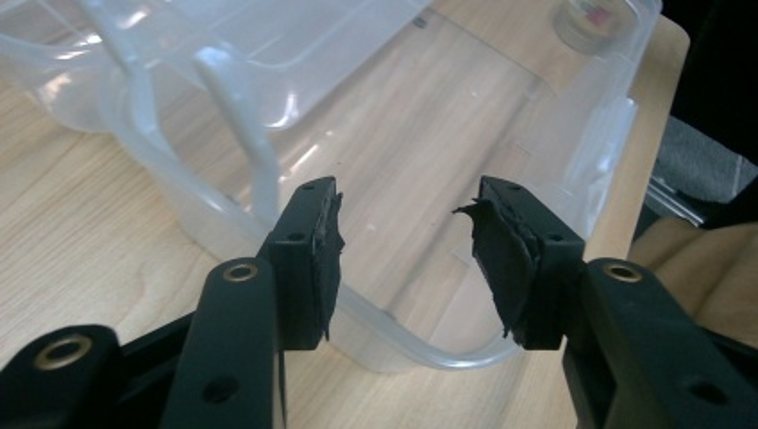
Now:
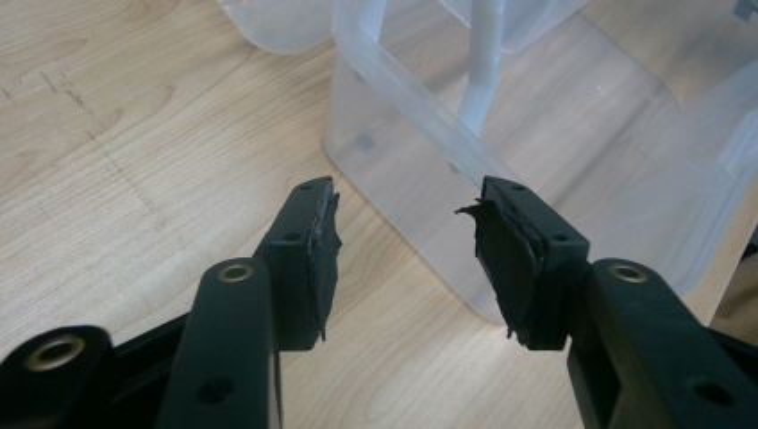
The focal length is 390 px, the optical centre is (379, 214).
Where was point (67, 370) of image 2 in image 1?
on the gripper
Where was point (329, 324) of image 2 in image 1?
hidden
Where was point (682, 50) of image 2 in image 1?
[553, 40]
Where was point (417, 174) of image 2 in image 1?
[256, 249]
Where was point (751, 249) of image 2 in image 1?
[647, 222]
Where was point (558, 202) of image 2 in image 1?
[444, 225]
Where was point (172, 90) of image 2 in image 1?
out of view
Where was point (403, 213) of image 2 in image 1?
hidden
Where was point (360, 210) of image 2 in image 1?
hidden
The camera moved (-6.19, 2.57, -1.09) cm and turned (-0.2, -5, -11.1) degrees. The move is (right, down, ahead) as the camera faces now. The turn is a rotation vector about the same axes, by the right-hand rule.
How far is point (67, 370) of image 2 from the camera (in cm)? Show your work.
In image 1: it moves with the camera, so can't triangulate
Depth ≈ 5.5 cm
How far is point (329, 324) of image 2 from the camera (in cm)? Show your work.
In image 1: hidden, so can't triangulate
Depth ≈ 21.0 cm
